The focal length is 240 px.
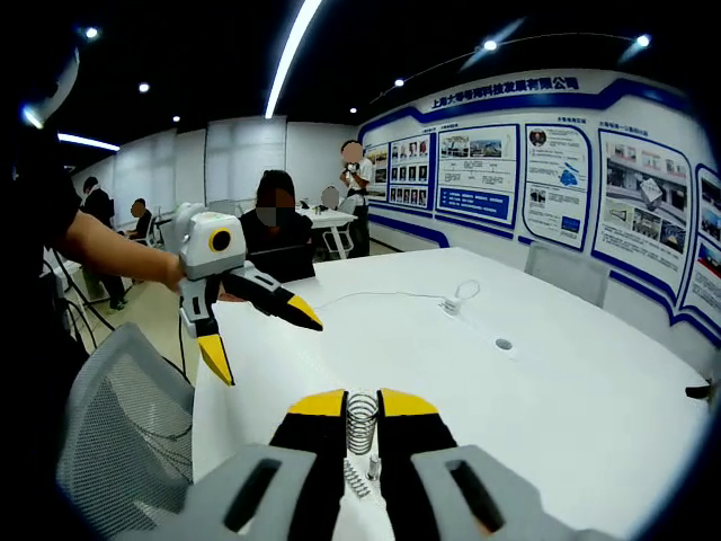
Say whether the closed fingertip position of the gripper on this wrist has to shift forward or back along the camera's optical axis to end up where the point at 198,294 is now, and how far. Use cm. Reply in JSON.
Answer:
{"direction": "forward", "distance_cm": 7.6}

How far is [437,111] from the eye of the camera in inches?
95.28

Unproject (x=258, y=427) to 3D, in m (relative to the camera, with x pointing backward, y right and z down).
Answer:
(-0.258, -0.147, 0.206)

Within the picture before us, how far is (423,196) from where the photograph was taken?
3.103m

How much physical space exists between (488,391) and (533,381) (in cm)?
10.7

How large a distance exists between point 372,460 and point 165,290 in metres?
3.383

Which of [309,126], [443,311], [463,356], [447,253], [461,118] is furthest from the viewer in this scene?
[309,126]

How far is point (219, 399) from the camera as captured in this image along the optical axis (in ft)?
0.953

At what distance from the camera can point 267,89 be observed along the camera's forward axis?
2.813m

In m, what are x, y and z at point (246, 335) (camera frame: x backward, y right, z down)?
(-0.463, -0.259, 0.123)

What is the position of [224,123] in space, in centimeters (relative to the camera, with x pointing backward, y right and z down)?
(-330.1, -274.5, -305.3)

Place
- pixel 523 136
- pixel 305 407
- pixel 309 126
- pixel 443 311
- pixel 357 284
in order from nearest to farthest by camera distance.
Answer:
pixel 305 407, pixel 443 311, pixel 357 284, pixel 523 136, pixel 309 126

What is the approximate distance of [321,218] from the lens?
229.0 cm

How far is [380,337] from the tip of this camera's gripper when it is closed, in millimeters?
362

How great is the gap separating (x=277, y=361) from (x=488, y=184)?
2.520m

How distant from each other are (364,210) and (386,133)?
197.0cm

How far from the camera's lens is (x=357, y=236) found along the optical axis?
2653 mm

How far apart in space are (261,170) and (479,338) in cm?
478.7

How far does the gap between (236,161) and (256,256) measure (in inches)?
171.76

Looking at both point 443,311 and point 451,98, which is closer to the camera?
point 443,311

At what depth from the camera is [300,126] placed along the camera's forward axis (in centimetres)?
402.9

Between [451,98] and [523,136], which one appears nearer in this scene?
[523,136]

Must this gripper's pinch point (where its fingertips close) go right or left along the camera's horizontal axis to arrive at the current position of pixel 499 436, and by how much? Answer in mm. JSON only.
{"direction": "right", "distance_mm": 186}

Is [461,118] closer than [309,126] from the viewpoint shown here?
Yes

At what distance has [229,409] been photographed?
10.88 inches

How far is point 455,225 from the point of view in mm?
2679

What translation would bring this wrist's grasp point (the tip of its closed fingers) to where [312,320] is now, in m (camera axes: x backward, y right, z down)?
(-0.122, -0.060, -0.017)
